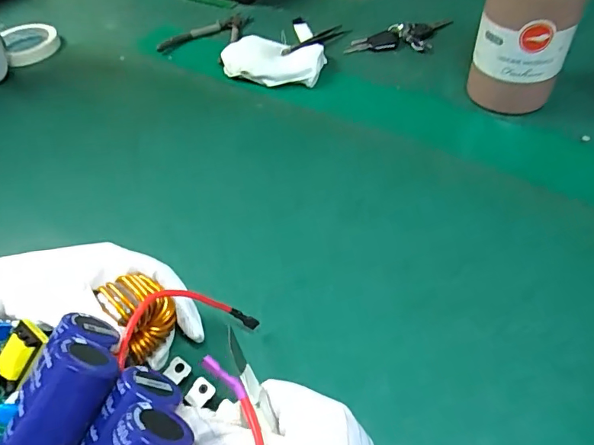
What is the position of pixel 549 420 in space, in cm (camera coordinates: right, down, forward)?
(15.8, 12.4, 28.9)

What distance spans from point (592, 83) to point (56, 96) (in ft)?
2.156

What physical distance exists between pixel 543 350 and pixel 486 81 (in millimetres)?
316

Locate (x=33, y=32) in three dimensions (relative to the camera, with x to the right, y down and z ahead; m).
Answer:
(-0.382, -0.275, 0.670)

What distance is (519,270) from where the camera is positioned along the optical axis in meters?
0.367

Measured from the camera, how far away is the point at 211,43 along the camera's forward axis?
642 mm

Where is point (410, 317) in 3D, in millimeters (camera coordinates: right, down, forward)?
(84, 70, 341)

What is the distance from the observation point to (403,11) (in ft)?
2.257

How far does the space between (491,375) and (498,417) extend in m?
0.028

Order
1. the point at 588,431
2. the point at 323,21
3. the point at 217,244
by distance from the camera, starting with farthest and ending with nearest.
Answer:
the point at 323,21, the point at 217,244, the point at 588,431

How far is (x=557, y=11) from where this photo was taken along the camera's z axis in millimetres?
438

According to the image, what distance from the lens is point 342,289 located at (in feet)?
1.184

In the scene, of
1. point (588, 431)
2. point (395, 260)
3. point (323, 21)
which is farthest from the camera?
point (323, 21)

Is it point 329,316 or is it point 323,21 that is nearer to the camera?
point 329,316

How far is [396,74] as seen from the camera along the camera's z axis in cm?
58.2

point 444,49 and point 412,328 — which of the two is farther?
point 444,49

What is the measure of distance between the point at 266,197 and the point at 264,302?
4.40 inches

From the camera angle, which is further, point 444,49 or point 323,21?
point 323,21

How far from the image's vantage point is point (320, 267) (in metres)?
0.375

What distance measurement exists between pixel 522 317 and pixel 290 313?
0.171 meters

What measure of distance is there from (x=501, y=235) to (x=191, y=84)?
40.9 cm

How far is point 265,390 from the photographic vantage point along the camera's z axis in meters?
0.242

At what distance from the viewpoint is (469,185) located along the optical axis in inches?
16.93
